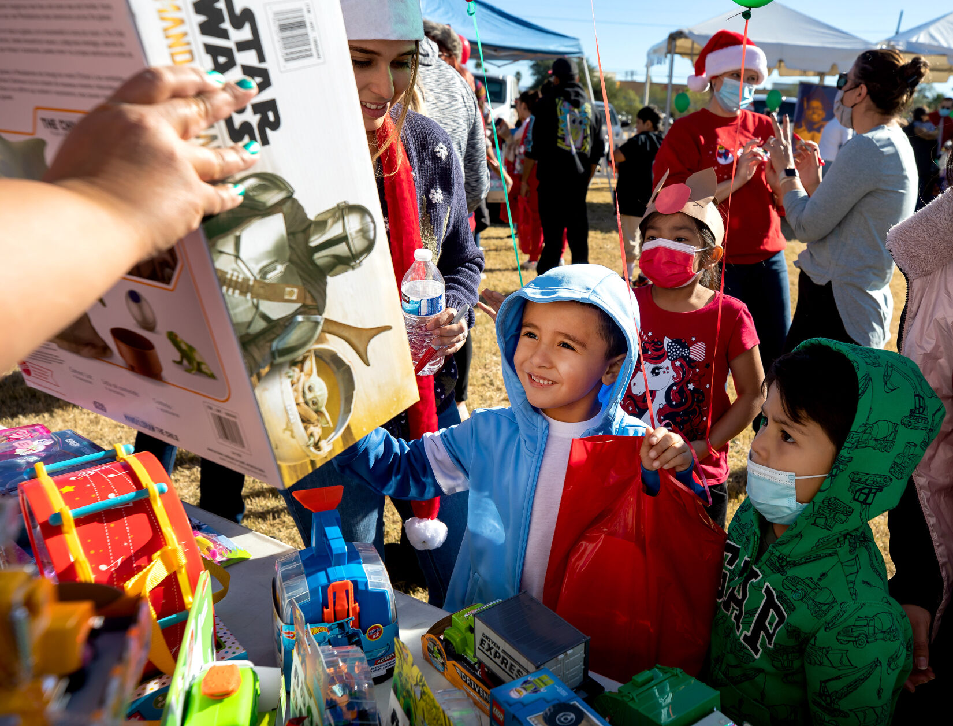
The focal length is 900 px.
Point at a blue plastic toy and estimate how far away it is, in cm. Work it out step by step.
Location: (335, 589)
Opposite edges: (303, 492), (375, 681)
Span in pixels = sqrt((375 - 303)^2 + (681 - 492)^2) = 202 px
True span: about 25.1 cm
Distance from the camera = focal length * true span / span in pixels = 900 * 25.1 / 202 = 111.8 cm
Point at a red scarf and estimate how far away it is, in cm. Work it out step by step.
Location: (403, 258)
Opposite edges: (389, 114), (432, 515)
Span in pixels = sqrt((432 - 389)^2 + (515 - 114)^2) = 403 px
True span: about 64.7 cm
Distance from the camera = focal length * true span / span in pixels = 900 * 64.7 / 403 = 144.5 cm
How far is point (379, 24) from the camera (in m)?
1.198
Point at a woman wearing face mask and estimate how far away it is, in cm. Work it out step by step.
Location: (750, 185)
Opposite edges: (710, 39), (770, 365)
Span in pixels = sqrt((770 - 710)^2 + (365 - 39)^2) = 331 px
True span: about 93.5 cm
Distance from the camera = focal length * true span / span in pixels = 900 * 93.5 / 331 = 254.2 cm
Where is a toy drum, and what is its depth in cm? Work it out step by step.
Location: (117, 537)
Opposite edges: (41, 465), (188, 610)
Span in pixels = sqrt((188 - 41)^2 + (610 - 465)^2) = 206 px
True span: about 25.2 cm
Distance from the camera = focal length * true span / span in pixels = 900 * 25.2 / 206 = 110.1 cm
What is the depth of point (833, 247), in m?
2.410
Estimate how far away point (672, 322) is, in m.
1.906
